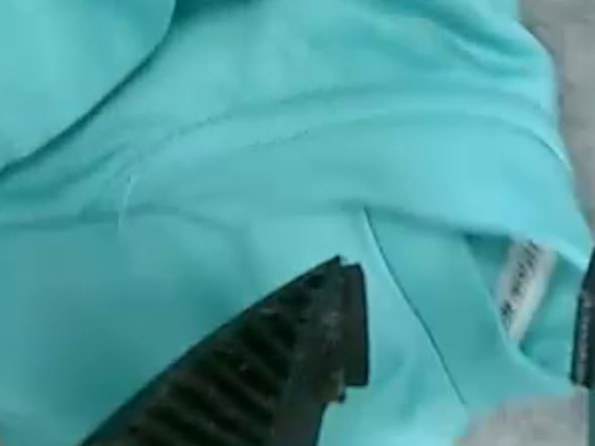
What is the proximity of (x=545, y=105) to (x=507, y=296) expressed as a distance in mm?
37

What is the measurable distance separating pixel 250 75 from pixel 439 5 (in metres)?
0.037

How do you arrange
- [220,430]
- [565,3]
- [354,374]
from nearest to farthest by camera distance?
[220,430]
[354,374]
[565,3]

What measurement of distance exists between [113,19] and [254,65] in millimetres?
25

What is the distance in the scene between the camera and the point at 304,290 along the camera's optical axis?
0.129 m

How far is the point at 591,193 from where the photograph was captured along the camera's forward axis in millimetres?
179

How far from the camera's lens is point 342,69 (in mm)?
164

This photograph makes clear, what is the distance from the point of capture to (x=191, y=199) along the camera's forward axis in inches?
6.94

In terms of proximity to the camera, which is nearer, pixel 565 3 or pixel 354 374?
pixel 354 374

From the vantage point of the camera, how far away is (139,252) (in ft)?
0.598

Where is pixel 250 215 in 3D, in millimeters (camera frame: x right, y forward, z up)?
(-9, 174, 1)

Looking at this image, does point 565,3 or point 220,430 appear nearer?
point 220,430

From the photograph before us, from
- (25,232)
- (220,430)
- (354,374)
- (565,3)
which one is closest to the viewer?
(220,430)

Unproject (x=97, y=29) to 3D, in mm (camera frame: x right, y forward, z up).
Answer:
(-34, 164, 34)

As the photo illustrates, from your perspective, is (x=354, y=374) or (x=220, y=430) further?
(x=354, y=374)

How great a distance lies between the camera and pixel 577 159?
176 mm

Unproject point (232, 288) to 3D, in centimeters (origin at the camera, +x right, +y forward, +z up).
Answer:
(-1.2, 17.9, -1.2)

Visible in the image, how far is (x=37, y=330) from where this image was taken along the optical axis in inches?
7.51

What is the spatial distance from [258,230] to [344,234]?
0.054 feet

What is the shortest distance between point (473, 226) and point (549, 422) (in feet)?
0.220

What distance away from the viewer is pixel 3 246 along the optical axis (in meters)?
0.187

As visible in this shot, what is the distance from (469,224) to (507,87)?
26 mm

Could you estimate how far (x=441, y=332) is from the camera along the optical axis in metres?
0.177
